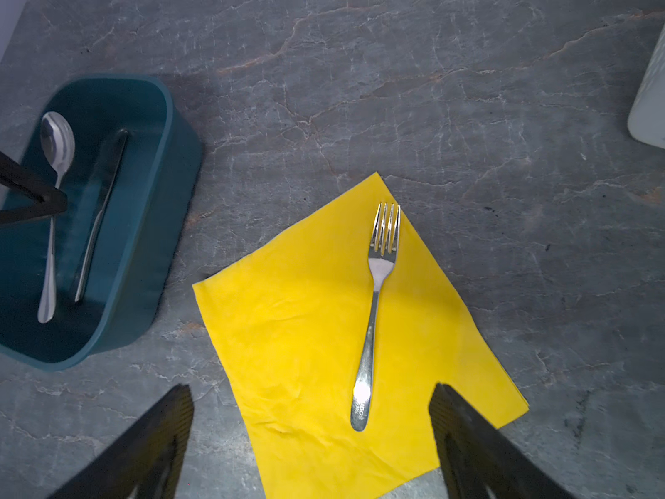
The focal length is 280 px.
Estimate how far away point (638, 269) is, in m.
0.196
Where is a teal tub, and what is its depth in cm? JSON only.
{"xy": [102, 102], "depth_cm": 30.1}
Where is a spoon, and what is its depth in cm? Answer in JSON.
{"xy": [55, 129], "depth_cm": 23.6}
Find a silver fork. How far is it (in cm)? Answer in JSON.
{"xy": [385, 238], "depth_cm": 23.7}
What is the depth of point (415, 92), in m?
0.265
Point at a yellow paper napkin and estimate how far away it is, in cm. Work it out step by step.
Pixel: (285, 305)
Endpoints: (244, 420), (455, 290)
Size in the image = sqrt((455 - 244)^2 + (420 - 290)^2) = 248 px
Physical size: about 19.7 cm
Distance = focal length * physical size / size in the image = 280 * 19.7 / 248 = 22.2 cm
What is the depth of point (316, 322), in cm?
23.6
